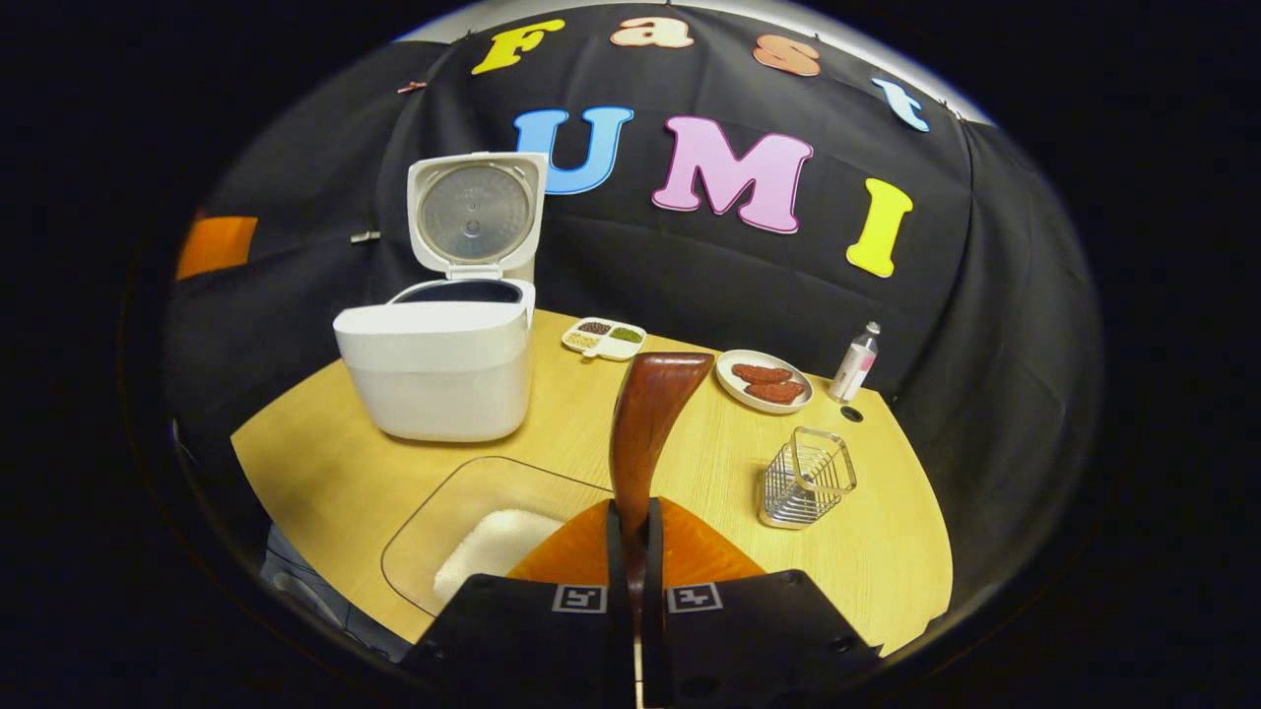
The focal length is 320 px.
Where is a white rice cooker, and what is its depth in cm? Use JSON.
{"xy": [438, 369], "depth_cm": 26.1}
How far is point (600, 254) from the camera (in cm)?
75.6
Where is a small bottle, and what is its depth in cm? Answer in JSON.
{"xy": [853, 362], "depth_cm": 50.4}
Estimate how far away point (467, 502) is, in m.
0.265
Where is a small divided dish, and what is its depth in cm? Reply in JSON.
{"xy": [603, 338], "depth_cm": 65.4}
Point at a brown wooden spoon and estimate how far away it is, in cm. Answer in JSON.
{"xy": [645, 423], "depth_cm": 10.0}
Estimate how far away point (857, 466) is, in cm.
37.2
